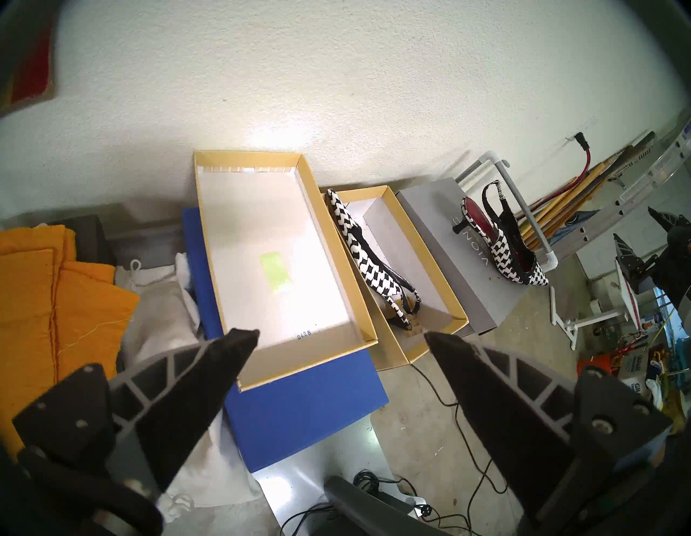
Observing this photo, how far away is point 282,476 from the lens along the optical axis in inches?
36.15

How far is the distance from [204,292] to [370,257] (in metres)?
0.219

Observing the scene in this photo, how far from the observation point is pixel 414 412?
135.7 cm

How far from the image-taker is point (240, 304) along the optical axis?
0.277 metres

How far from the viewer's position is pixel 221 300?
271mm

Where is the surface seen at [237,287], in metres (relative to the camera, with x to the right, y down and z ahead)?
(-0.116, 0.023, 0.284)

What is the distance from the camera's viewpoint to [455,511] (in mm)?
1238

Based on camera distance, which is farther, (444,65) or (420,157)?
(420,157)

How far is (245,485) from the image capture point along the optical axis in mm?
240

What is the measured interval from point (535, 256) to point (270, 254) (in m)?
0.473

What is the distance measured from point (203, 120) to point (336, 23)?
0.173 metres

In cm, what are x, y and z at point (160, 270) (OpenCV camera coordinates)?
(-25.6, 0.5, 34.3)

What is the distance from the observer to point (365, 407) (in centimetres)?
28.3

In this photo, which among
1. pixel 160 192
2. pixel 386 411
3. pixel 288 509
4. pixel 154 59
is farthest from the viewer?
pixel 386 411

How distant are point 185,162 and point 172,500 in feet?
1.251

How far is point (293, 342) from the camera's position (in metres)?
0.280

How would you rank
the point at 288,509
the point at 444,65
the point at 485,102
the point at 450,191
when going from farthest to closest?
the point at 288,509, the point at 450,191, the point at 485,102, the point at 444,65

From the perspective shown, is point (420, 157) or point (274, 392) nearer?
point (274, 392)

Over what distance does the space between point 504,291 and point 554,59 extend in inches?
16.42

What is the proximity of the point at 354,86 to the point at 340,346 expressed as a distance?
12.26 inches

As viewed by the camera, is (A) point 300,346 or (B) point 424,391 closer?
(A) point 300,346

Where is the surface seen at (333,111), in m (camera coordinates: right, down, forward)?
(-0.013, -0.204, 0.331)

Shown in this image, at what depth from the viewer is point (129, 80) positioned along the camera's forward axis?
18.8cm
